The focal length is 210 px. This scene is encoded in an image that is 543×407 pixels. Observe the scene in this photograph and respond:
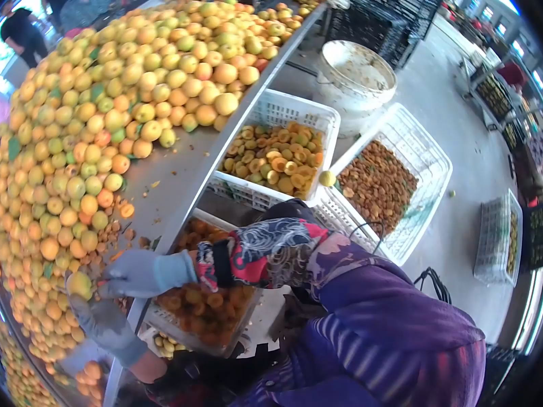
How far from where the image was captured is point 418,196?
29.40 inches

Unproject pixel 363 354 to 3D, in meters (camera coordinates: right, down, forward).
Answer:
(0.071, 0.113, 0.114)

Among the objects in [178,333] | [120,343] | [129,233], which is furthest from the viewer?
[178,333]

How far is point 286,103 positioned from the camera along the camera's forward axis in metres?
0.66

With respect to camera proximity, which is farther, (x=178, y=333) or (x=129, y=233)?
(x=178, y=333)

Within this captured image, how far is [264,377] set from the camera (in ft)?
0.71

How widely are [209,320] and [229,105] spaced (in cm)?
55.6

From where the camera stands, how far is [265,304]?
73.5cm

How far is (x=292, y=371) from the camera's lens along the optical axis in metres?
0.19

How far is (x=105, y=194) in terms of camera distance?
1.154 feet

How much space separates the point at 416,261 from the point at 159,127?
1.11 meters

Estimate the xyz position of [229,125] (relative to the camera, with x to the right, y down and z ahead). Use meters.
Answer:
(-0.080, -0.150, 0.376)

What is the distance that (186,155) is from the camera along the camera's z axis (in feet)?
1.37

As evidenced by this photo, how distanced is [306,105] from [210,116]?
0.38m

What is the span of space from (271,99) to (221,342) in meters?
0.77

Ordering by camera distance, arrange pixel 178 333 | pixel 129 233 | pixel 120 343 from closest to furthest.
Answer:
1. pixel 120 343
2. pixel 129 233
3. pixel 178 333

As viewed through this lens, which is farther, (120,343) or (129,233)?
(129,233)

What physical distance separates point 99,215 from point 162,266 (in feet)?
0.85

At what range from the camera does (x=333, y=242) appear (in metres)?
0.26

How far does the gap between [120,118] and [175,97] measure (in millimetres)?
136

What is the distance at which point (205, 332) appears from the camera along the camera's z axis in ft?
1.58

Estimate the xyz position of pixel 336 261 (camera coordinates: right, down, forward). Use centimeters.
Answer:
(7.5, 6.6, 22.3)
